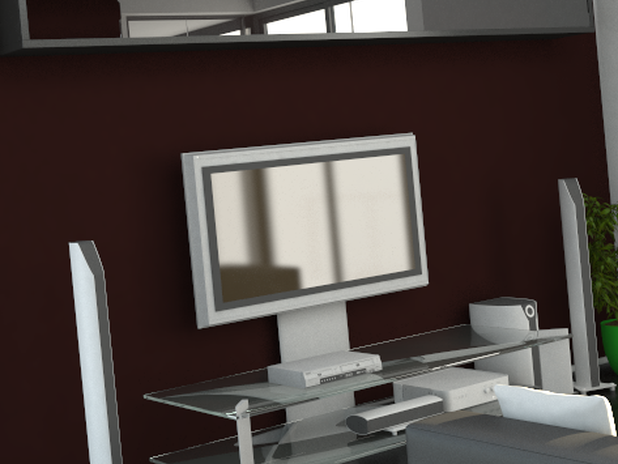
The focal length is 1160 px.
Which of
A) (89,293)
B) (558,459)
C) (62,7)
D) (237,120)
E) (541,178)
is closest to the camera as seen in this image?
(558,459)

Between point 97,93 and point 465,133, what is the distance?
233cm

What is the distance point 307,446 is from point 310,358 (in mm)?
397

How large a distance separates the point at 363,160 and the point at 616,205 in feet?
5.49

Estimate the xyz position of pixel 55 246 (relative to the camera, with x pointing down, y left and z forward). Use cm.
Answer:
(6, 111, 503)

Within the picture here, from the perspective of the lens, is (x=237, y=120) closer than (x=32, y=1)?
No

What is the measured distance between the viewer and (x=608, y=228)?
7.01m

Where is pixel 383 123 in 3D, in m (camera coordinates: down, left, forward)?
(-0.58, -0.39, 6.22)

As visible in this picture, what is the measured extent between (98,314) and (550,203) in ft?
10.8

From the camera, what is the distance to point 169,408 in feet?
17.7

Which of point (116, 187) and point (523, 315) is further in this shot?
point (523, 315)

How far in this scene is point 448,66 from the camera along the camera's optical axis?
257 inches

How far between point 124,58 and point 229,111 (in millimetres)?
620

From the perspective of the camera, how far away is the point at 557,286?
707cm

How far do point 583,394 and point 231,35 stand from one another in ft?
9.22

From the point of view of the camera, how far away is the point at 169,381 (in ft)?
17.7

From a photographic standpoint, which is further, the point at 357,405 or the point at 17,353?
the point at 357,405

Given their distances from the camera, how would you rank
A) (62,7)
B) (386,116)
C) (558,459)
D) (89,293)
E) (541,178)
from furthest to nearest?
1. (541,178)
2. (386,116)
3. (62,7)
4. (89,293)
5. (558,459)

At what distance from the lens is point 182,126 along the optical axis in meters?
5.43

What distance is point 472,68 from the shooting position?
261 inches

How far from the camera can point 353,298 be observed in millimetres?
5889

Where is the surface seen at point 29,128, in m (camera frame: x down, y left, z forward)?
(-0.45, 1.22, 4.95)

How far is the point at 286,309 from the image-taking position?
18.3 ft
